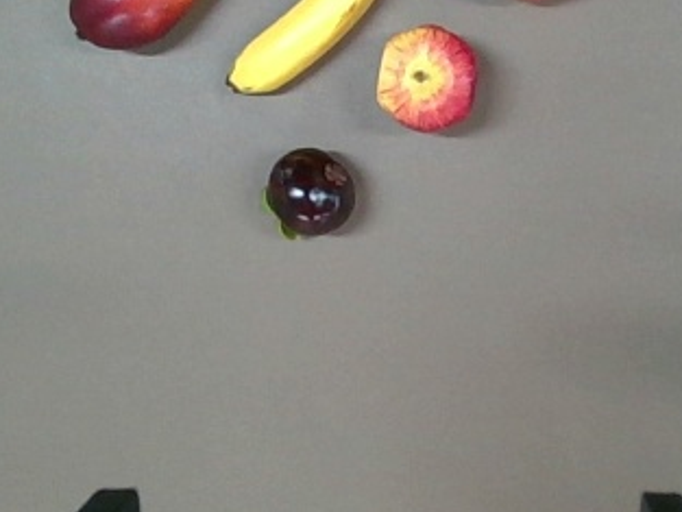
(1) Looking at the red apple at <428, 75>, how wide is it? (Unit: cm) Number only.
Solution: 6
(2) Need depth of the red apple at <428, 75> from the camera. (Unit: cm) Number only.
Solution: 54
